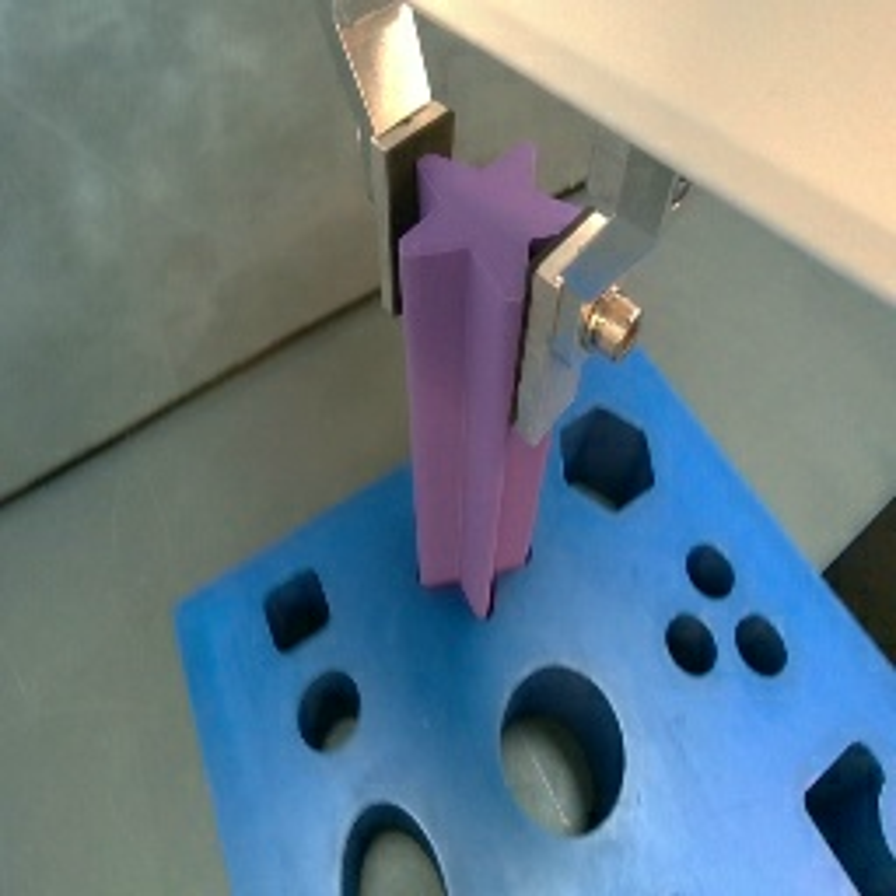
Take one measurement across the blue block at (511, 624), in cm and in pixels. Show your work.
Physical span ≈ 25.4 cm
Endpoints: (180, 624), (855, 624)
Apparent span = 855 − 180 = 675 px
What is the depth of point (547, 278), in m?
0.112
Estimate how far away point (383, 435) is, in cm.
31.3
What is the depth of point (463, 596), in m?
0.206
